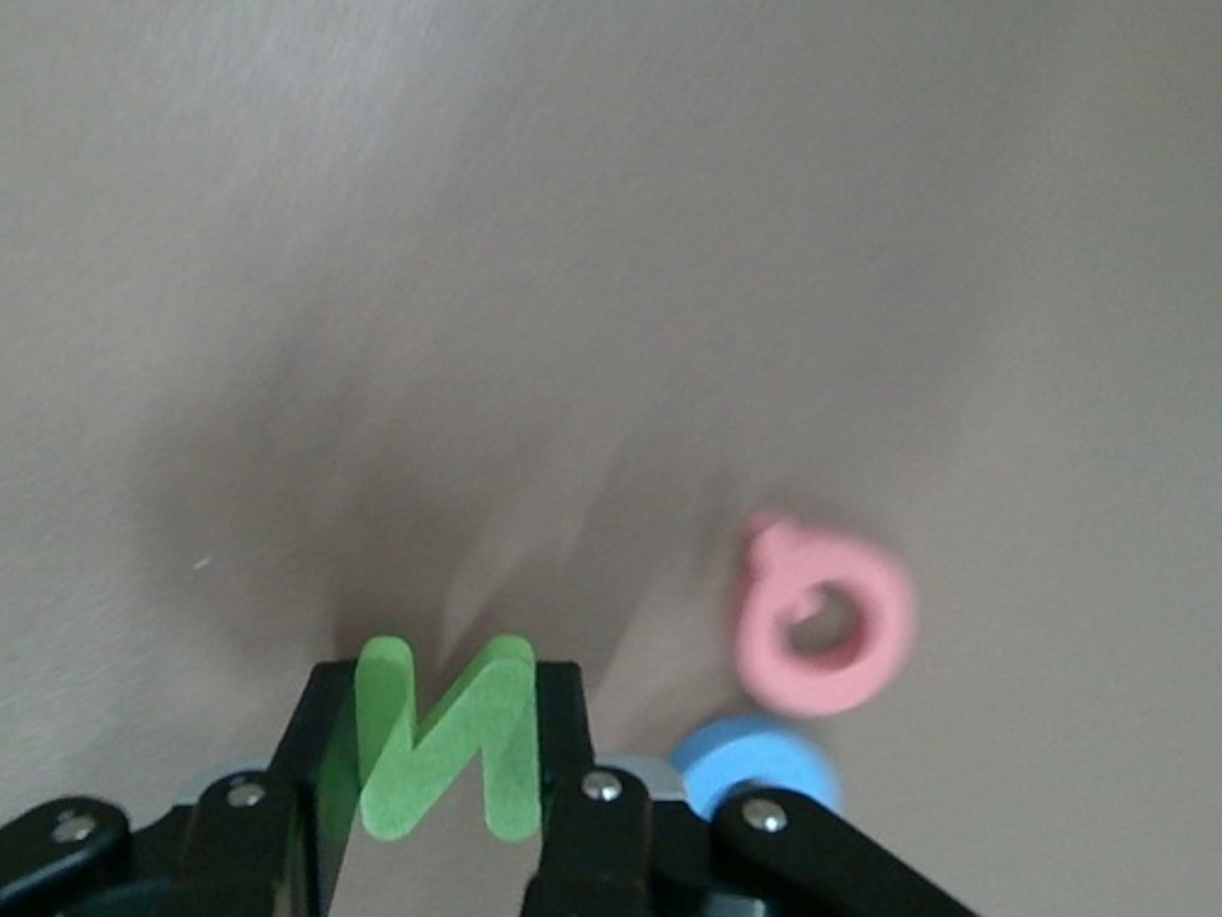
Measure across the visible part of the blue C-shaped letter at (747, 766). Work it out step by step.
Physical size ≈ 3.0 cm
Endpoints: (676, 769), (831, 763)
Apparent size = √((831 − 676)² + (769 − 763)²) = 155 px
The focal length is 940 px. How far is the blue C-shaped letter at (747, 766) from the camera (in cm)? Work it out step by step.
Distance = focal length × physical size ÷ apparent size = 940 × 3.0 ÷ 155 = 18.2 cm
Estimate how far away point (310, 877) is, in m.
0.123
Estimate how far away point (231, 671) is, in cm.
16.2
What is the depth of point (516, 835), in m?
0.158
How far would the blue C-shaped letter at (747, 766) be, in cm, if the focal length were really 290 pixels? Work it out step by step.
Distance = focal length × physical size ÷ apparent size = 290 × 3.0 ÷ 155 = 5.6 cm
